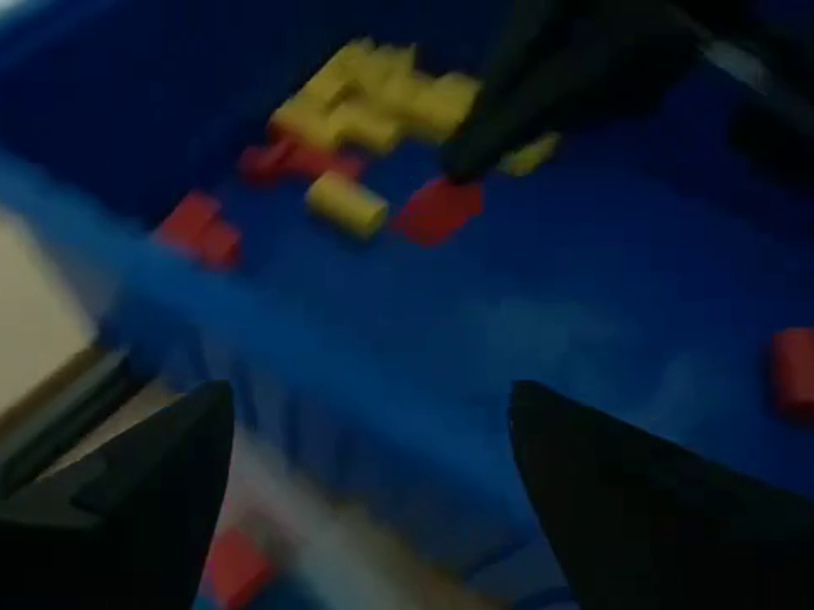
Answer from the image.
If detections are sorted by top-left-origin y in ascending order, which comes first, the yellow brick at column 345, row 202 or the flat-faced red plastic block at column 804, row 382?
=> the yellow brick
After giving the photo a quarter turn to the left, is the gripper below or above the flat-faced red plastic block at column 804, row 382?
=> below
